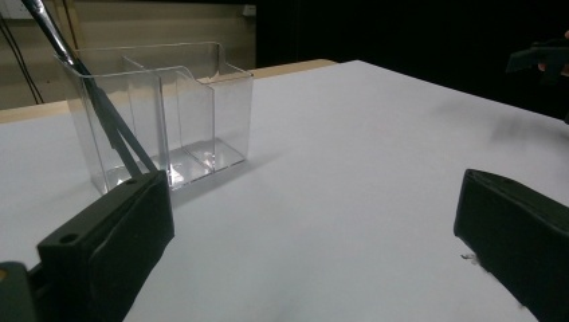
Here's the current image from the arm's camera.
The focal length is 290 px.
Query: Check if the surface at (223, 188) is closer to camera than the surface at (405, 142).
A. No
B. Yes
Result: B
Query: Check if the surface at (443, 264) is closer to camera than the surface at (278, 122).
A. Yes
B. No
Result: A
Query: Check if the surface at (372, 103) is closer to camera than the surface at (278, 226).
A. No
B. Yes
Result: A
Query: Checking: how far is the surface at (24, 150) from my camera right now?
A. 26.3 centimetres
B. 16.3 centimetres
Result: A
